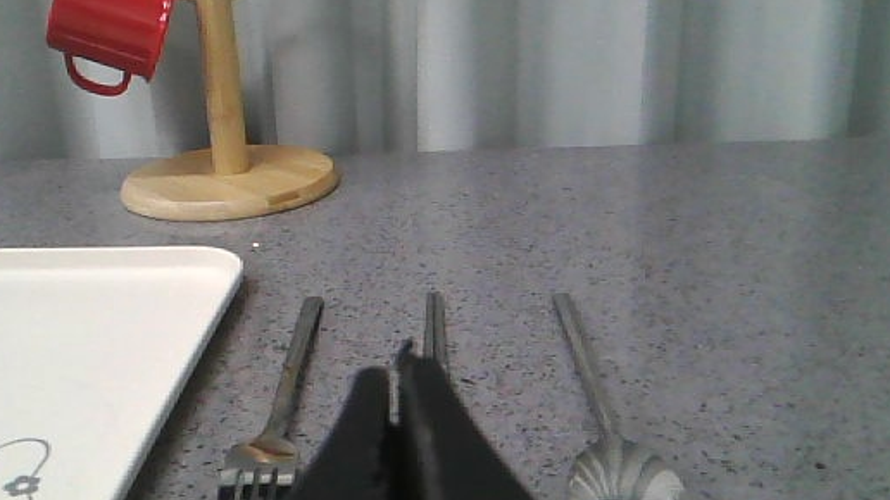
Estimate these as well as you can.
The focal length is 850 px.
If the picture were mirrored top-to-bottom, would the thin shiny metal handle at <571, 326> then sit nearer the top edge than the fork at <261, 464>? Answer: No
Turn this photo 90° to the right: does the fork at <261, 464> end up below or above the thin shiny metal handle at <571, 326>? Answer: Above
If this photo were printed on clear film and viewed from the front, would the fork at <261, 464> be on the right or left of the thin shiny metal handle at <571, 326>? Answer: Left
Is the right half of the image free of the part of the white plate at <12, 378>? Answer: Yes
Which is nearer to bumping into the top border of the picture: the thin shiny metal handle at <571, 326> or the fork at <261, 464>? Answer: The thin shiny metal handle
